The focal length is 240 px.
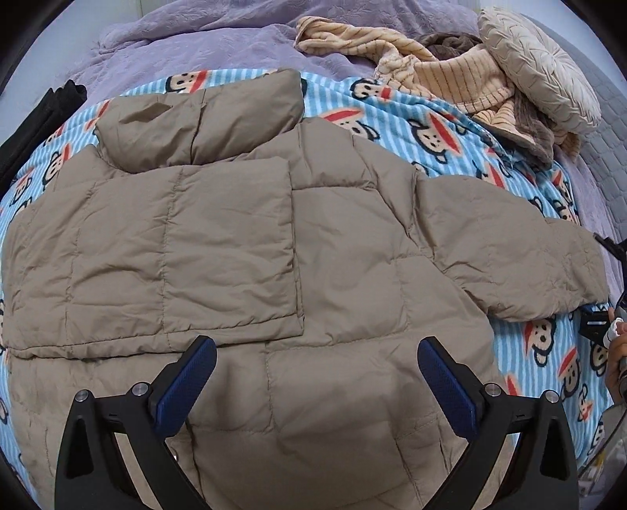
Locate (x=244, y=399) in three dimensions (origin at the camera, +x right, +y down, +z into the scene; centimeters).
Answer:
(-4.4, 8.0, 12.8)

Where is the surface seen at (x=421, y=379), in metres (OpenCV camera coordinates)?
(0.072, 0.076, 0.141)

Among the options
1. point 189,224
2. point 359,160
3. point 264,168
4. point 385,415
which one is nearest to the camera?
point 385,415

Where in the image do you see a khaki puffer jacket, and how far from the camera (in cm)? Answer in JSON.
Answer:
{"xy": [353, 243], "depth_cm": 17.6}

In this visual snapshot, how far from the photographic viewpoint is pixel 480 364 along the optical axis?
15.1 cm

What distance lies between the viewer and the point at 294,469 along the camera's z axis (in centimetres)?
10.9

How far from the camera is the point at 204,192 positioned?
163 mm

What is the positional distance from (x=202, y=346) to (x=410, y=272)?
0.15 metres

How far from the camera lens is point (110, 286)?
0.399ft

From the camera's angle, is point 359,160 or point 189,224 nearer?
point 189,224

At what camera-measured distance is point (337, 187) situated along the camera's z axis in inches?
7.52

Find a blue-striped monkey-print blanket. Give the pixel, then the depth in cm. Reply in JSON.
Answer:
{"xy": [412, 118], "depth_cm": 27.4}

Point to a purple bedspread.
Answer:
[220,43]

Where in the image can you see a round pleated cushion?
(537,63)

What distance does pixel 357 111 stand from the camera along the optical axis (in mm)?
273

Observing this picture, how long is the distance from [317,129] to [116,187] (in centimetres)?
19.6

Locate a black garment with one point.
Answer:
(43, 114)

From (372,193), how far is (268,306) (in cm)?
12.4

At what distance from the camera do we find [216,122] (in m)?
0.17

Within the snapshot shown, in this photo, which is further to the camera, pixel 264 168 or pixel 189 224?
pixel 264 168

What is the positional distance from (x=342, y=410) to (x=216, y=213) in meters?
0.16

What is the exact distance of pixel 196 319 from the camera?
140 millimetres
